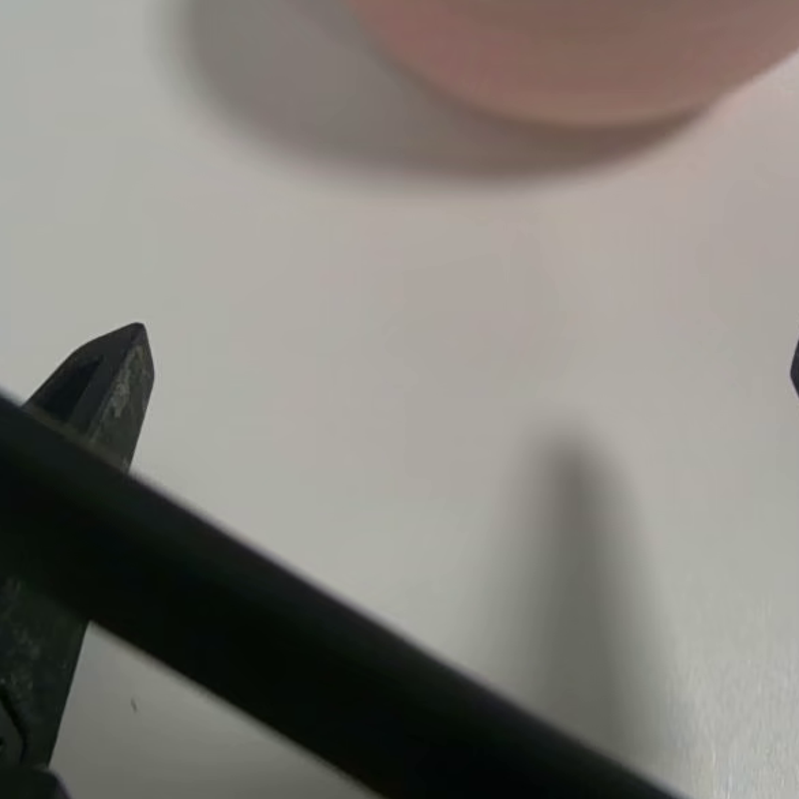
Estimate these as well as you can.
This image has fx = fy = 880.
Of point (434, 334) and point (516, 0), point (516, 0) is higher.
